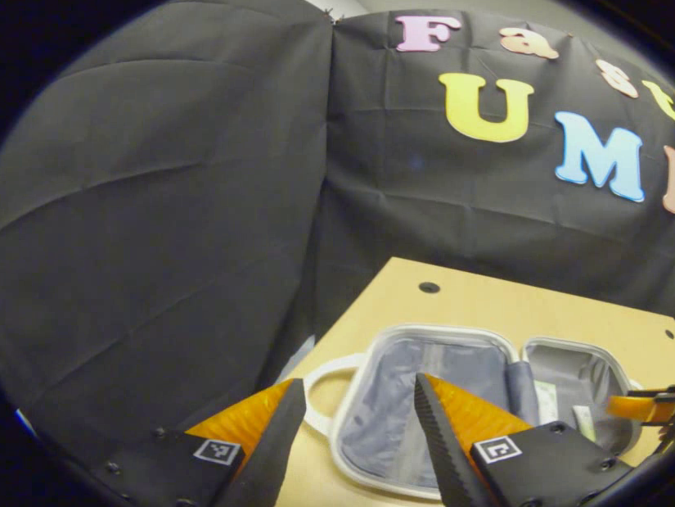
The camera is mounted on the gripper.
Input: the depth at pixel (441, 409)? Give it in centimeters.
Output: 9.0 centimeters
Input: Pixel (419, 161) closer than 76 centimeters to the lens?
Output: No
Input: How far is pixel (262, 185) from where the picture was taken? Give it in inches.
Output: 38.1 inches
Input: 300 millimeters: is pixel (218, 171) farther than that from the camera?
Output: Yes
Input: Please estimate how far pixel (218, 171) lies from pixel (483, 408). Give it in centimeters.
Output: 92.3 centimeters
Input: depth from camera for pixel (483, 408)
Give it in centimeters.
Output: 8.3 centimeters
